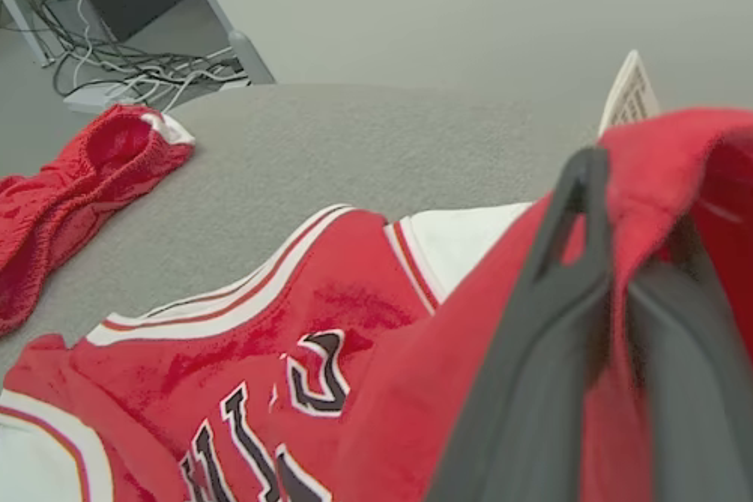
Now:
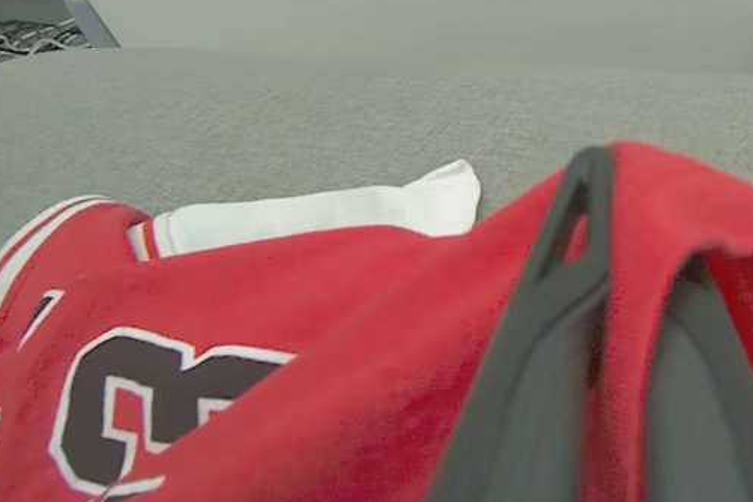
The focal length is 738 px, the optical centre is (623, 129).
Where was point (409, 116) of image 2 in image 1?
[566, 144]
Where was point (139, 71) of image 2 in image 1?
[329, 104]
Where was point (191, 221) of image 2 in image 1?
[427, 224]
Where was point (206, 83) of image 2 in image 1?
[390, 115]
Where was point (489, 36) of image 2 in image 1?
[604, 70]
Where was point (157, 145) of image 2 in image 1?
[362, 166]
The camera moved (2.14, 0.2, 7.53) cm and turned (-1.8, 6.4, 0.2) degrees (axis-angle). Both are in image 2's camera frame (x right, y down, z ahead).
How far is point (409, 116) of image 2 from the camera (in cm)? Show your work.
Match in image 1: (566, 144)
Lens distortion: small
With the camera's turn undone = (566, 144) rotated by (1.8, -6.4, -0.2) degrees = (482, 121)
Parallax in x = 482 − 409 = 73 px
Pixels from centre = 482 − 623 = -141 px
Depth = (focal length × move right − pixels from centre × move ahead) / parallax = (738 × 2.14 − (-141) × 7.53) / 73 = (1579.32 − (-1061.73)) / 73 = 2641.05 / 73 = 36.2 cm
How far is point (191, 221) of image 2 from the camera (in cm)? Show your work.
Match in image 1: (427, 224)
Lens distortion: small
With the camera's turn undone = (427, 224) rotated by (1.8, -6.4, -0.2) degrees = (337, 204)
Parallax in x = 337 − 191 = 146 px
Pixels from centre = 337 − 623 = -286 px
Depth = (focal length × move right − pixels from centre × move ahead) / parallax = (738 × 2.14 − (-286) × 7.53) / 146 = (1579.32 − (-2153.58)) / 146 = 3732.9 / 146 = 25.6 cm
